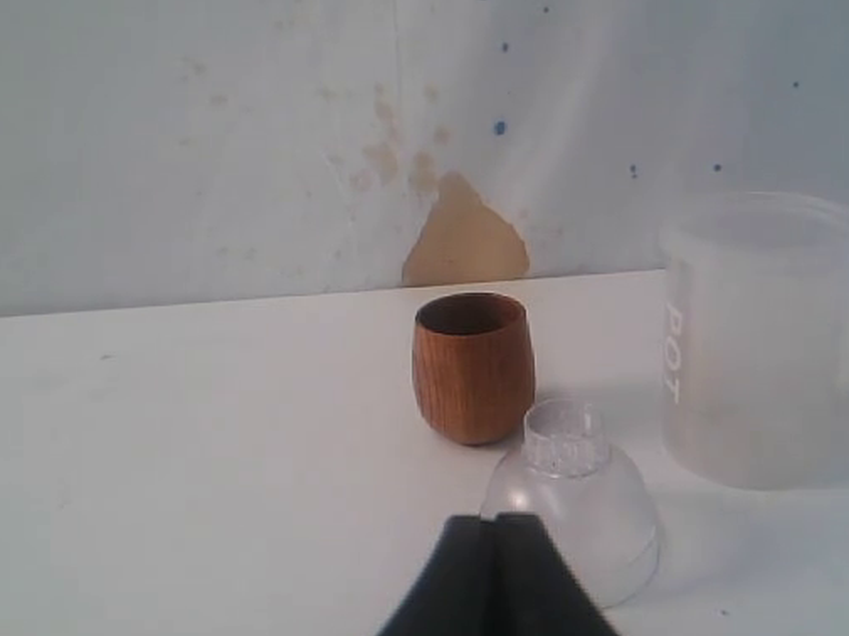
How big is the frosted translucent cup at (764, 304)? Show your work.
Real size ≈ 15.9 cm
Opposite edges: (764, 194), (764, 488)
Size in pixels = 488 − 194 = 294 px
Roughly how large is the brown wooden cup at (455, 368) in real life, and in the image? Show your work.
Real size ≈ 7.2 cm
Opposite edges: (412, 368), (533, 368)
Size in pixels = 533 − 412 = 121 px
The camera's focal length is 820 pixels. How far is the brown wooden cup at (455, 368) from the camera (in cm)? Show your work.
Distance from the camera = focal length × real size ÷ size in pixels = 820 × 7.2 ÷ 121 = 48.8 cm
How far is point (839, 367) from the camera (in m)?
0.56
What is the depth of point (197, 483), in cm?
46.9
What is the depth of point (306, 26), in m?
0.60
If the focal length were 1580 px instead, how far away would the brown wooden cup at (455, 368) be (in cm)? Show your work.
Distance from the camera = focal length × real size ÷ size in pixels = 1580 × 7.2 ÷ 121 = 94.0 cm
